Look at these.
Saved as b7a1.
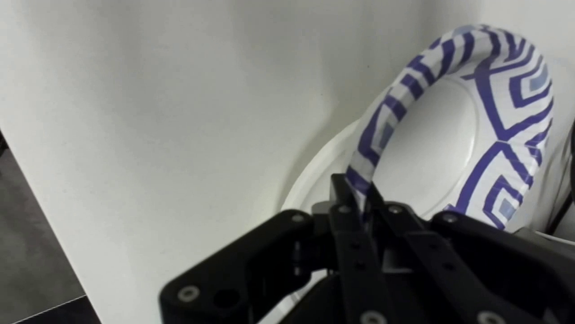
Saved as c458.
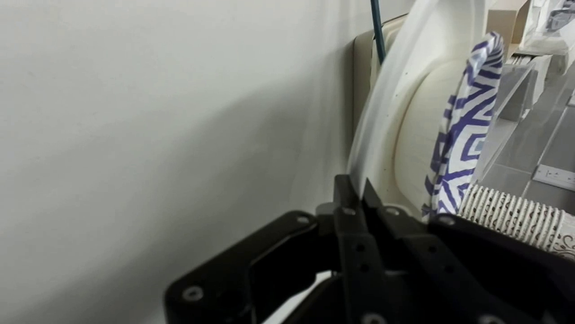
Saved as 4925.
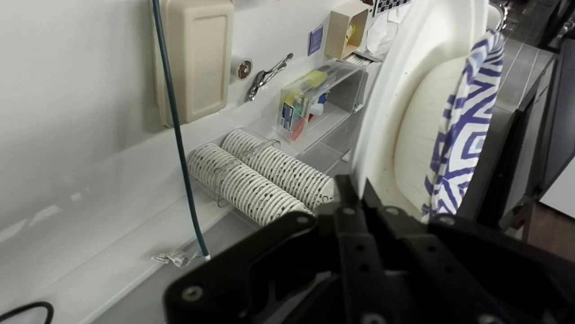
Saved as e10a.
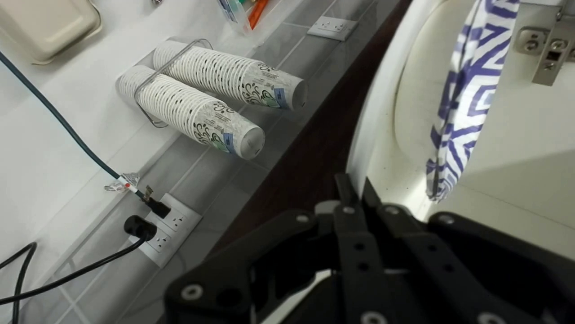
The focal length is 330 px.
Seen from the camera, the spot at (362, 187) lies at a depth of 15.0 cm.
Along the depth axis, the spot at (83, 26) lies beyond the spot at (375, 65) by 31.2 cm.
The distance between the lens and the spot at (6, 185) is 64.1 cm.
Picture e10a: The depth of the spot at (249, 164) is 68.8 cm.
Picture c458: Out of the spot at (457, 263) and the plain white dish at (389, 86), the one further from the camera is the plain white dish at (389, 86).
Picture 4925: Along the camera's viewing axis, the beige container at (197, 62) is 53.3 cm out.
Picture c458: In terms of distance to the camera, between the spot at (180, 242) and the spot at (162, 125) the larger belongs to the spot at (180, 242).
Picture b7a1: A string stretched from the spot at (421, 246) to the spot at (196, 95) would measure 14.7 cm.
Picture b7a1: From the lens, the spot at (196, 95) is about 19.1 cm away.
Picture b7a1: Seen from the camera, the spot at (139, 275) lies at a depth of 21.3 cm.
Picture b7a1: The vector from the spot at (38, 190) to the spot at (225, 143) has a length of 10.0 cm.
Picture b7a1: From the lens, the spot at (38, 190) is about 16.9 cm away.
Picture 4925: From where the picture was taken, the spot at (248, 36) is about 71.2 cm away.
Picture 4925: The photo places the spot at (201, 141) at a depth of 75.6 cm.
